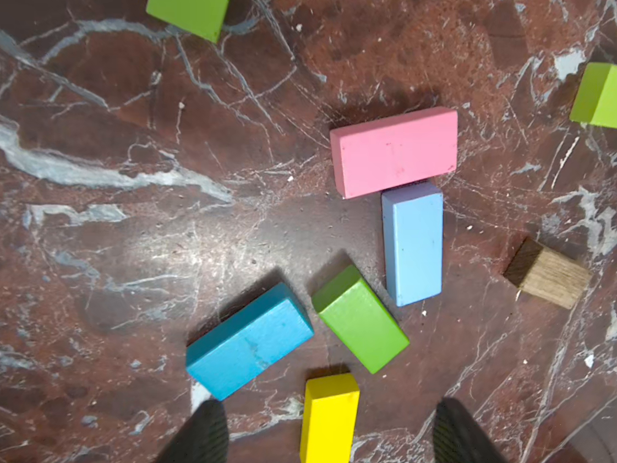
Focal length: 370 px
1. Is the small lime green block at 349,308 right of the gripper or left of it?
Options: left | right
right
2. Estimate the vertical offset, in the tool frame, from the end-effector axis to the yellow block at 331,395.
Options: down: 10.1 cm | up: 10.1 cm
down: 10.1 cm
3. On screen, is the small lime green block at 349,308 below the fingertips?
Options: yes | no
no
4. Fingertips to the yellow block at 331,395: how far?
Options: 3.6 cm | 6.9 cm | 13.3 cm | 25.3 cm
13.3 cm
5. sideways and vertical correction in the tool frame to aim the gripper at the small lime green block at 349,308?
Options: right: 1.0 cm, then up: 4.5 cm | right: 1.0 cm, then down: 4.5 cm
right: 1.0 cm, then down: 4.5 cm
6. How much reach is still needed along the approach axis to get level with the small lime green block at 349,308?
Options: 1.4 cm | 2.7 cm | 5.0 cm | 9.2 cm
9.2 cm
